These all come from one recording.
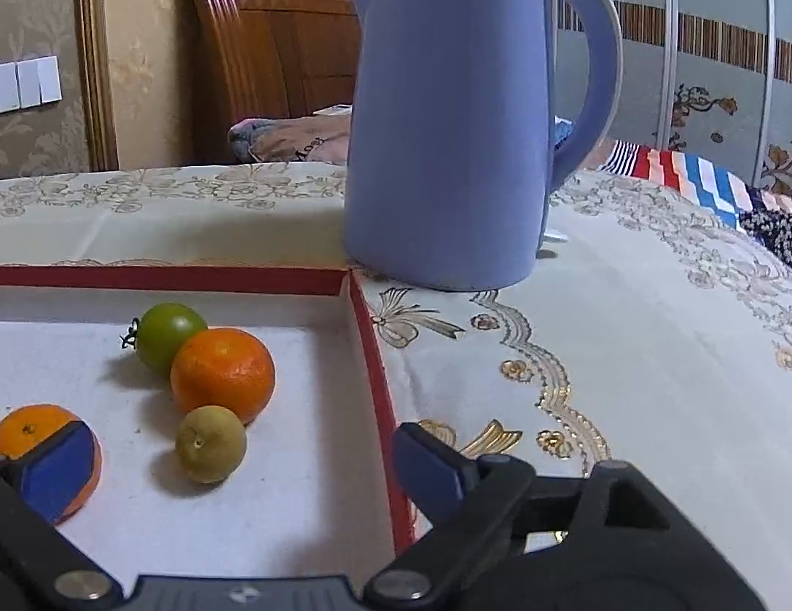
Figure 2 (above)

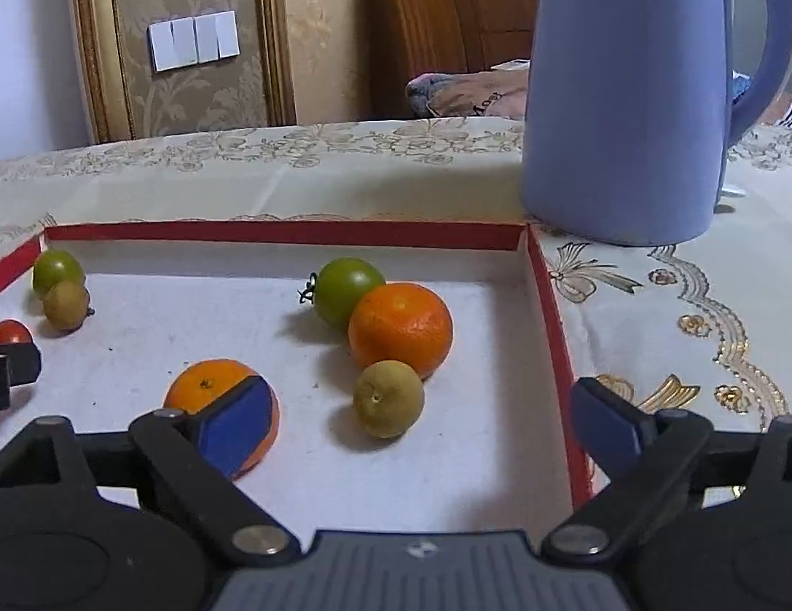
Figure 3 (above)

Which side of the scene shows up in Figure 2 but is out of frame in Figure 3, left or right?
right
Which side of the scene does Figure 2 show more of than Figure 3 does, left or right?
right
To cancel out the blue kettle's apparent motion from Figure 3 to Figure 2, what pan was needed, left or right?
left
